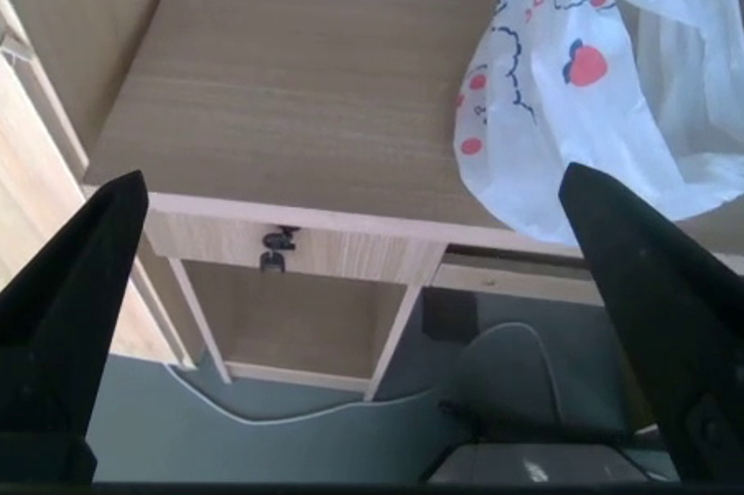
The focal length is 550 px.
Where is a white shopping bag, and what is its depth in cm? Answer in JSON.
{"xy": [598, 84], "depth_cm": 35.0}
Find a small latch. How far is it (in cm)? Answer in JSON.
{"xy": [274, 245], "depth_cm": 49.1}
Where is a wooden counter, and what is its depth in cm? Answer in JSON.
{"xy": [269, 68], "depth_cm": 53.8}
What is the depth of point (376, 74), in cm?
53.4
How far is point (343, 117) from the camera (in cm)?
50.1
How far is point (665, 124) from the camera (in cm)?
48.2
